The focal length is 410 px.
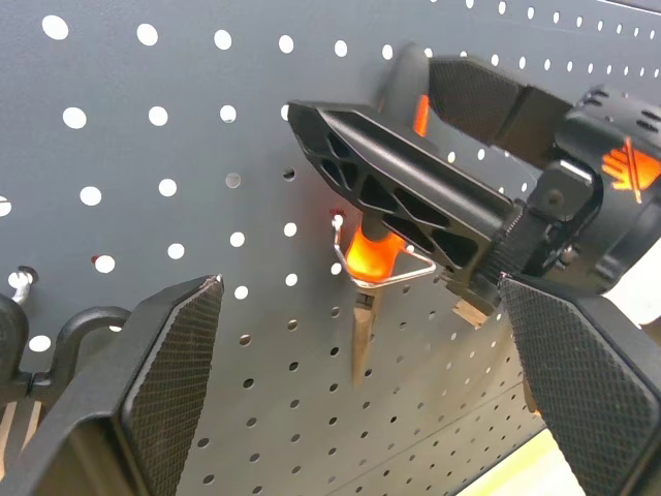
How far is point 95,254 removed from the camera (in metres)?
0.133

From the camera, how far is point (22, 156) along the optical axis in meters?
0.115

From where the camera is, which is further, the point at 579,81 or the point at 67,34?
the point at 579,81

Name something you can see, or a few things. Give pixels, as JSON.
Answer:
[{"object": "metal hook", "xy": [398, 271]}]

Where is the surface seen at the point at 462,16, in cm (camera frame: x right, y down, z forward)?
(5.8, -10.4, 17.9)

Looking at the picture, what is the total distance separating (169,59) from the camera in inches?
4.99

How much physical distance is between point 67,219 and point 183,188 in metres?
0.037

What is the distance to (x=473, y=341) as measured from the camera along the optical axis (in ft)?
0.925

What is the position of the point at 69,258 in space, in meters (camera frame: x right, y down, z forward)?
(-0.084, 0.003, 0.130)

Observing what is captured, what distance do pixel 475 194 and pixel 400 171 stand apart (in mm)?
22

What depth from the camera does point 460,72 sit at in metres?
0.160

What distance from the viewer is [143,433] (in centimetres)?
6.1

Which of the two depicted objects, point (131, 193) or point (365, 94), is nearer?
point (131, 193)

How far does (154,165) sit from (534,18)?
195 mm

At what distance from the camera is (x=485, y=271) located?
0.118m

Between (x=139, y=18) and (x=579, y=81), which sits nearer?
(x=139, y=18)

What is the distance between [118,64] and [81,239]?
5.6 centimetres

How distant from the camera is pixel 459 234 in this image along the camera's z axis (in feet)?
0.374
